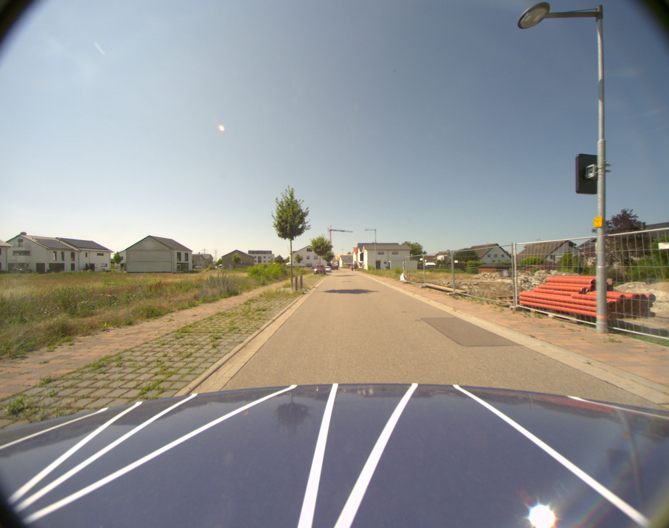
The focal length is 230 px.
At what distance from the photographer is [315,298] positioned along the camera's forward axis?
1198cm

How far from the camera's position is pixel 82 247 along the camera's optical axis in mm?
62023

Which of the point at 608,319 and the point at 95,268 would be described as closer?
the point at 608,319

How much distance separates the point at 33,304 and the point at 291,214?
39.7ft

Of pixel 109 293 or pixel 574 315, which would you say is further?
pixel 109 293

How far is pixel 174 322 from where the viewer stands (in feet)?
22.1

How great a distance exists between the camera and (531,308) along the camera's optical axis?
632 cm

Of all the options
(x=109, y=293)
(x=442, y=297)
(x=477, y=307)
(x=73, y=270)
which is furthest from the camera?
(x=73, y=270)

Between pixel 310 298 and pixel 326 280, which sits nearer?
pixel 310 298

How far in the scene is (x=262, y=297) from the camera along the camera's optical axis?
11333mm

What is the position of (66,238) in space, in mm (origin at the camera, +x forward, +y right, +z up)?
(62776, -71897, 7596)

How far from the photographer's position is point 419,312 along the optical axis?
7857 mm

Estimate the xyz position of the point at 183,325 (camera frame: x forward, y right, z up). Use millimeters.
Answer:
(6459, -4198, -1609)

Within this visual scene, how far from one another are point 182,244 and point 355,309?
74584mm

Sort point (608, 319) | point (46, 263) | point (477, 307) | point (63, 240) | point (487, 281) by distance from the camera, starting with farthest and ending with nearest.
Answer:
point (63, 240) > point (46, 263) > point (487, 281) > point (477, 307) > point (608, 319)

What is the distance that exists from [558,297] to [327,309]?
665 centimetres

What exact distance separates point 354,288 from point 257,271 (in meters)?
9.33

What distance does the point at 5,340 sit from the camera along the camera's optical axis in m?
4.59

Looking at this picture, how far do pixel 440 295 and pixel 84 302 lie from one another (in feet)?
42.3

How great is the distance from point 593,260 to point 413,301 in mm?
45376

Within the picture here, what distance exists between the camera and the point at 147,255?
6005 centimetres

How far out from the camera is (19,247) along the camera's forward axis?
5346 cm

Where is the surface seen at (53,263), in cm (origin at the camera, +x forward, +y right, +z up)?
(5526, -6633, 79)
